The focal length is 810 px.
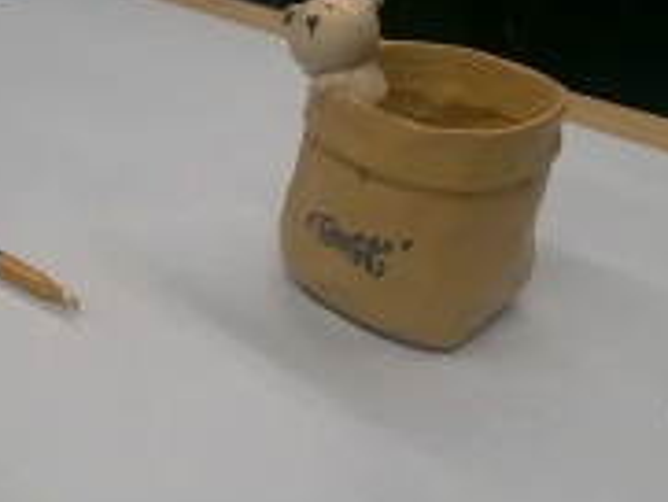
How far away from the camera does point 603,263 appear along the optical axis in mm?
321

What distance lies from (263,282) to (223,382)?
0.06 metres

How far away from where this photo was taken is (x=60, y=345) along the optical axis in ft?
0.82

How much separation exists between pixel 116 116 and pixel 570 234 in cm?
23.0

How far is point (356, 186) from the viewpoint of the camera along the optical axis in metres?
0.24

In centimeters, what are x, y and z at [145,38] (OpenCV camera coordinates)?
(-12.6, -14.2, 52.1)

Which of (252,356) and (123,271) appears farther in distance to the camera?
(123,271)

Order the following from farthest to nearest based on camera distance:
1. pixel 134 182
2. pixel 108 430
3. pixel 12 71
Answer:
pixel 12 71
pixel 134 182
pixel 108 430

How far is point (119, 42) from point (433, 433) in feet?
1.24

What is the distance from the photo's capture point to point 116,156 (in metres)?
0.37

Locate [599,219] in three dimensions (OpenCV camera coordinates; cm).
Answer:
(10.8, -1.3, 35.1)

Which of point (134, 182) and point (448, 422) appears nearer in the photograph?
point (448, 422)

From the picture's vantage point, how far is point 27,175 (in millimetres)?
348

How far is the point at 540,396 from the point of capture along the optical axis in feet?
0.83

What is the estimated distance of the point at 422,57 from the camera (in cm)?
28.0

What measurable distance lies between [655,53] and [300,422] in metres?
1.91

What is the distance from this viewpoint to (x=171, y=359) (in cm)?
25.0

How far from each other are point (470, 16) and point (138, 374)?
1532 mm

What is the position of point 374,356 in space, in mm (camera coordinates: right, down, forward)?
(12, 33, 261)

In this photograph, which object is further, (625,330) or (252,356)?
(625,330)

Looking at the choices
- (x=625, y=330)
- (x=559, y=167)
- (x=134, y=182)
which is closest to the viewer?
(x=625, y=330)

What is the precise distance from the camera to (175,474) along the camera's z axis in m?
0.21

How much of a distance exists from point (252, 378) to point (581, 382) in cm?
10.1
